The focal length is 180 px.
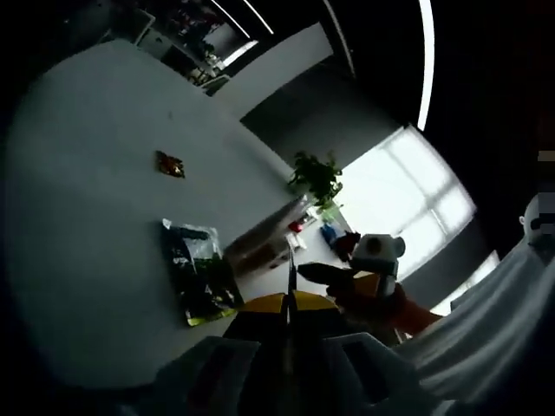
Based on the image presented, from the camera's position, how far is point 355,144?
2590mm

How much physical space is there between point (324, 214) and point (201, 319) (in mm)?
1585

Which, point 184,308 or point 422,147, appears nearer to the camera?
point 184,308

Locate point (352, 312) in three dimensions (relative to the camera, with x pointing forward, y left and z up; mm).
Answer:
(249, -116, -171)

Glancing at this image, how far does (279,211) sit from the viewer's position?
0.28 m

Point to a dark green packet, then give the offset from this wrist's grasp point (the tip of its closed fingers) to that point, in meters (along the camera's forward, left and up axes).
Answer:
(199,279), offset (0.109, 0.117, -0.054)

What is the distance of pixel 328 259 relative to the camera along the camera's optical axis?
36.97 inches

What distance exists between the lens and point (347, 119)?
2.69 m

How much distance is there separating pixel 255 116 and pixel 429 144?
3226mm

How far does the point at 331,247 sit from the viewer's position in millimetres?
1186

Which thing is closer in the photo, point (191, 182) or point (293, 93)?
point (191, 182)

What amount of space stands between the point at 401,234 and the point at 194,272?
2570mm

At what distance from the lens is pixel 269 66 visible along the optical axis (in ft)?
7.33

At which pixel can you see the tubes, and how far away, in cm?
(264, 244), 30.7 cm

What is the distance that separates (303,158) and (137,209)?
103.8cm

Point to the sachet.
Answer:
(292, 273)

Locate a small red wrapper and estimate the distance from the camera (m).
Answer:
(168, 162), 0.323 m

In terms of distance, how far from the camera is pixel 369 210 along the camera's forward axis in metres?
2.37

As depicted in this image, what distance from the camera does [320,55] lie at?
7.538ft

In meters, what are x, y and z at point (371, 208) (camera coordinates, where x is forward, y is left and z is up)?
(2.369, -1.270, -0.008)

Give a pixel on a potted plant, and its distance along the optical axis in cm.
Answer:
[317,176], 108.2 cm

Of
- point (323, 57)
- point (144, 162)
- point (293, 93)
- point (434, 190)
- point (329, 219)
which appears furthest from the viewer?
point (293, 93)
